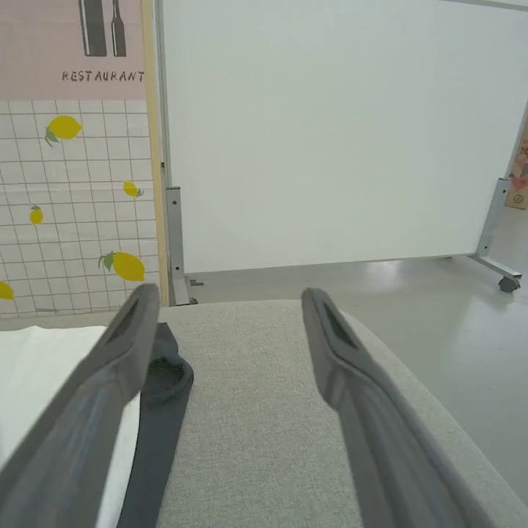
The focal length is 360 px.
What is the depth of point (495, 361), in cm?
91.7
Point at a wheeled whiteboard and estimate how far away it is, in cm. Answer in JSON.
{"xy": [345, 101], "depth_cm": 103.2}
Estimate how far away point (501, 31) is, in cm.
100.5
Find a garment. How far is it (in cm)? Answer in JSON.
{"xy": [166, 389], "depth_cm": 32.3}
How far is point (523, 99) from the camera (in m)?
1.104
